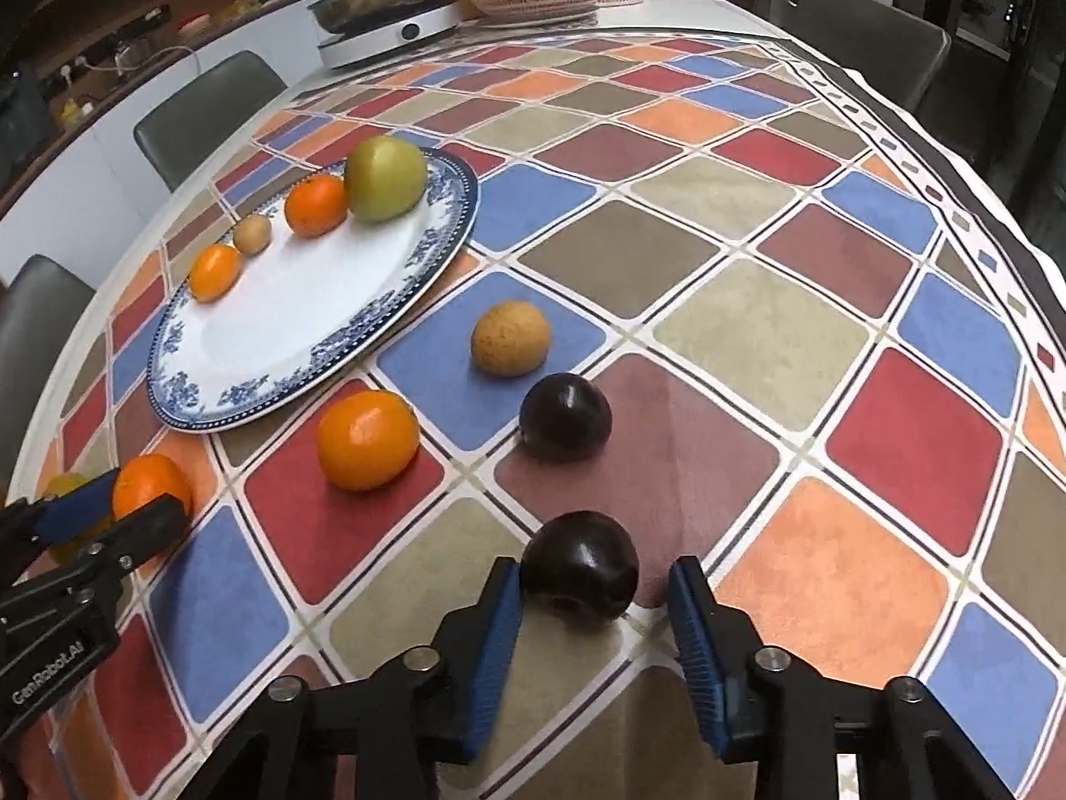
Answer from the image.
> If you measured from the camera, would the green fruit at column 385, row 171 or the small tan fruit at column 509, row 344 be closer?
the small tan fruit
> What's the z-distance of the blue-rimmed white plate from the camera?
around 19.3 cm
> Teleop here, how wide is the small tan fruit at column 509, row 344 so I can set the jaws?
around 2.7 cm
